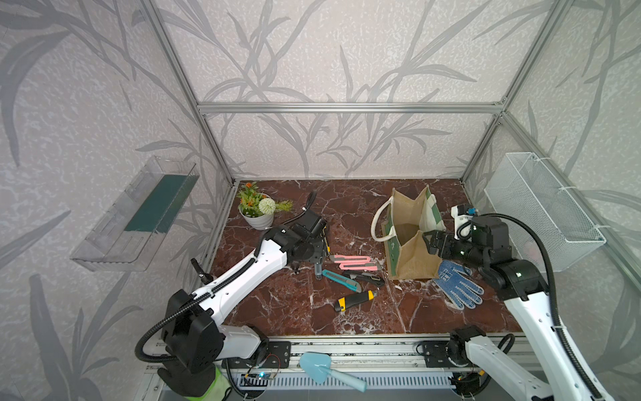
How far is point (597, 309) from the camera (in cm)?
64.3
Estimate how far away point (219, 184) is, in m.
1.191
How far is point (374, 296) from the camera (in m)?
0.860
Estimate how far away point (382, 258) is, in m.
0.964
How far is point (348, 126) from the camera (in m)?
1.057
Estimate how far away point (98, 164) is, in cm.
58.8
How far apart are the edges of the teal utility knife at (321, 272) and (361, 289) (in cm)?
16.0
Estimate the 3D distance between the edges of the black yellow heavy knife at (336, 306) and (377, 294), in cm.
15.0
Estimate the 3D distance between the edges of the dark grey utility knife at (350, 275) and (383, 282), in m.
0.120
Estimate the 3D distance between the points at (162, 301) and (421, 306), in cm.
86.4
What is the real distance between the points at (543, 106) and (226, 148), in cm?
122.6
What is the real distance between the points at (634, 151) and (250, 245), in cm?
116.0
